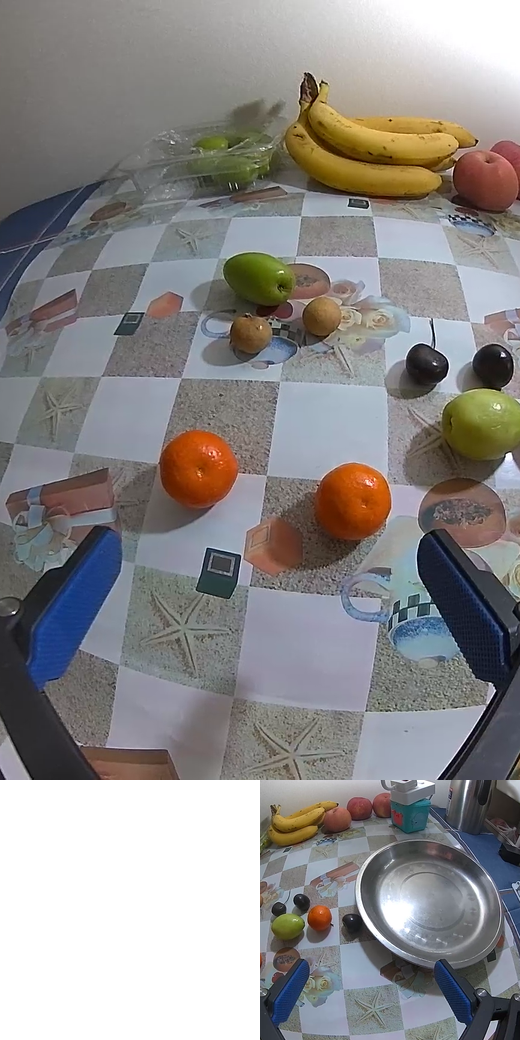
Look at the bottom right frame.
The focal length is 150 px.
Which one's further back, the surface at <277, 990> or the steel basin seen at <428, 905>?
steel basin seen at <428, 905>
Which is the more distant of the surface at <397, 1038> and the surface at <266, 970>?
surface at <266, 970>
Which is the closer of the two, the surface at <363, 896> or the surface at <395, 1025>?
surface at <395, 1025>
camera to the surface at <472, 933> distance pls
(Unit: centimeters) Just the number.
21
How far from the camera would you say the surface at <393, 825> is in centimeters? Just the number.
36
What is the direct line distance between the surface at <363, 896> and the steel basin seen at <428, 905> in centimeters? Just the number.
10
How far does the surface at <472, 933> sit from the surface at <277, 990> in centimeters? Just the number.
24
